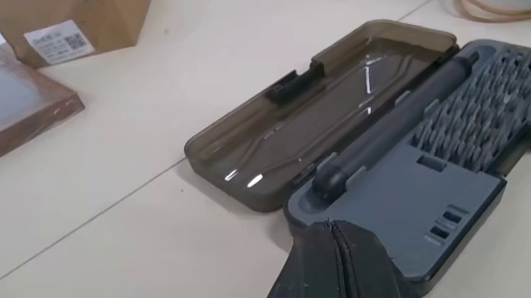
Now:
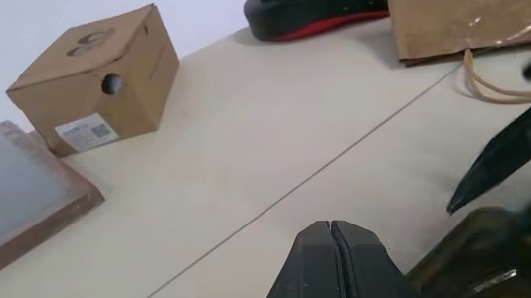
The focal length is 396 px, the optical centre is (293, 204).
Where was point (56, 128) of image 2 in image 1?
[25, 35]
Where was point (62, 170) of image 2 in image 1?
[34, 78]
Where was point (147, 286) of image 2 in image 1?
[135, 180]
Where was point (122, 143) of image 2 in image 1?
[99, 57]
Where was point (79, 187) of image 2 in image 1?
[55, 93]
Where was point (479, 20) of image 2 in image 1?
out of view
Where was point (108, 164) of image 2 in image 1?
[85, 75]
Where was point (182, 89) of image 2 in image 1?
[161, 8]
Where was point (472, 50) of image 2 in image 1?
out of view
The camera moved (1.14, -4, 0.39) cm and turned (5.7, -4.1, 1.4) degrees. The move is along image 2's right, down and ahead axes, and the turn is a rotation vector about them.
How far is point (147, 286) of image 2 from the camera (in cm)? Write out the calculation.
Same point in image 1: (135, 180)
Lens distortion: small
With the camera's turn undone = (135, 180) rotated by (-5.7, 4.1, -1.4) degrees = (167, 223)
Disparity in y = 223 - 286 = -63 px
Pixels from centre = 223 - 204 = 19 px
Depth = (focal length · move down - pixels from centre · move ahead) / disparity = (396 · (-4) - 19 · 0.39) / (-63) = (-1584 - 7.41) / (-63) = -1591.41 / (-63) = 25.3 cm
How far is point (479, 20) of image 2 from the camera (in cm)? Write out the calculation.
Same point in image 1: out of view, so can't triangulate
Estimated depth ≈ 38.3 cm
